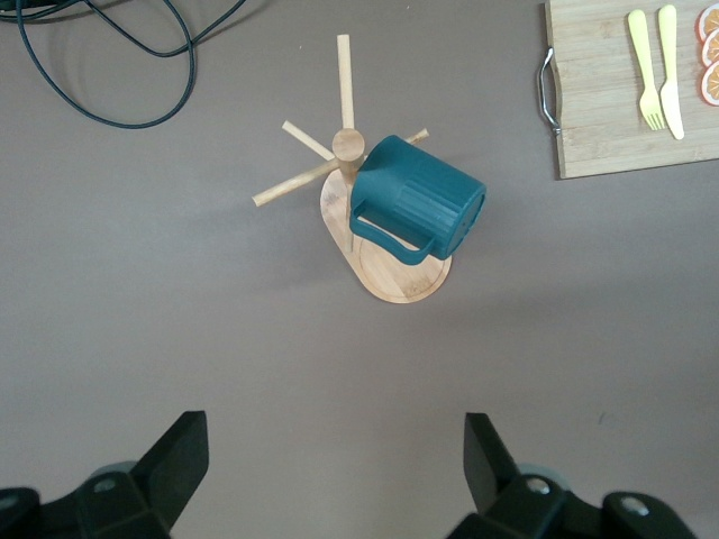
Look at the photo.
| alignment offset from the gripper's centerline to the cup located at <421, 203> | Right: 2.3 in, then up: 4.0 in. |
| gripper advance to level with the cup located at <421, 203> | 8.1 in. |
